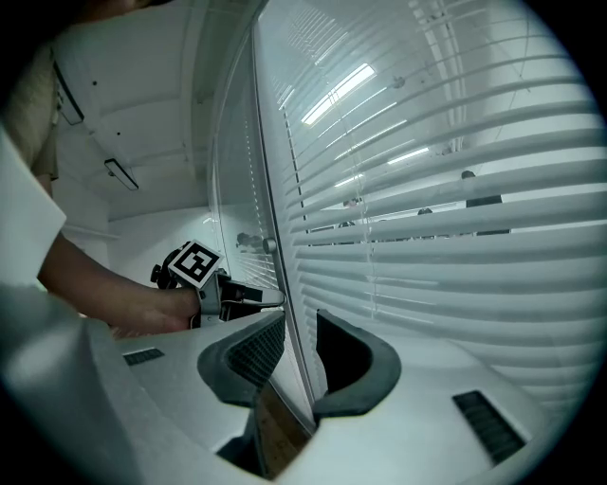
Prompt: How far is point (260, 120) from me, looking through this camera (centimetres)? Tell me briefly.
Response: It's about 26.1 centimeters away.

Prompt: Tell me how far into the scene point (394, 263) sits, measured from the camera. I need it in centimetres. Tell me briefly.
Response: Depth: 13.5 centimeters.

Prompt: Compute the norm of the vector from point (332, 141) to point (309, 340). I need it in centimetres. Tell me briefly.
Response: About 37.4 centimeters, straight-line.

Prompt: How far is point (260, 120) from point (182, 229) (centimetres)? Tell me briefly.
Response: That's roughly 320.7 centimeters.

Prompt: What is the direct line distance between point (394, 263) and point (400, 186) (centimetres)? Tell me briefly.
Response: About 7.9 centimeters, straight-line.

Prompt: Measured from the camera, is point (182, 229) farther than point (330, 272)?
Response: yep

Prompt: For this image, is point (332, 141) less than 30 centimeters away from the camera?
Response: yep

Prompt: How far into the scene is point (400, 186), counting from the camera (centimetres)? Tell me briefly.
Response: Its depth is about 11.4 centimeters.

